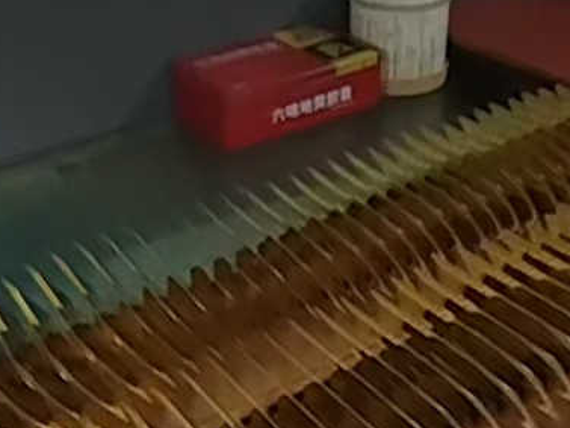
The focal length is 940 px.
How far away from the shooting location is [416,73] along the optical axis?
88.6 cm

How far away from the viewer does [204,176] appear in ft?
2.813

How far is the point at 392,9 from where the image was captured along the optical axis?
0.852 metres

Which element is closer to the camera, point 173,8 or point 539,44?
point 173,8

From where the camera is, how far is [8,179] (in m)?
0.761

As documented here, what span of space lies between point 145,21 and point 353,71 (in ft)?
0.635

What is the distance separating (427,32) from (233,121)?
214 millimetres

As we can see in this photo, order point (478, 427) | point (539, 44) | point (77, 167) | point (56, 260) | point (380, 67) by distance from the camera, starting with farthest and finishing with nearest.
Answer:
1. point (539, 44)
2. point (380, 67)
3. point (77, 167)
4. point (56, 260)
5. point (478, 427)

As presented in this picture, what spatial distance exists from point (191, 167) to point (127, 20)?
0.479 ft

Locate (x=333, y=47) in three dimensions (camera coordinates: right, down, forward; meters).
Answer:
(0.044, -0.153, 0.861)

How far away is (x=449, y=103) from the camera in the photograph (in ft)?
3.022

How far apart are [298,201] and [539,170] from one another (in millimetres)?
204

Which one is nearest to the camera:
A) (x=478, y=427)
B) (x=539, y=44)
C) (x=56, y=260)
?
(x=478, y=427)

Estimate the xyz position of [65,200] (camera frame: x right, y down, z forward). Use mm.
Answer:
(-181, -11, 766)

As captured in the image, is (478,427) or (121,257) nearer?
(478,427)

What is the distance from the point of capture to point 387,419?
459 millimetres

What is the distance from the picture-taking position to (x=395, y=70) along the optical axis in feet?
2.894

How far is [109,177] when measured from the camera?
78.5 centimetres

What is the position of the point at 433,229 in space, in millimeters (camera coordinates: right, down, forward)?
(80, 8, 510)

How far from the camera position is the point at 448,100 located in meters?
0.921

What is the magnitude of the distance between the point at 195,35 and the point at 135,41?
0.059 metres

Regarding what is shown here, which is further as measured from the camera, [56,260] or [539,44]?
[539,44]

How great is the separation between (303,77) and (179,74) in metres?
0.110
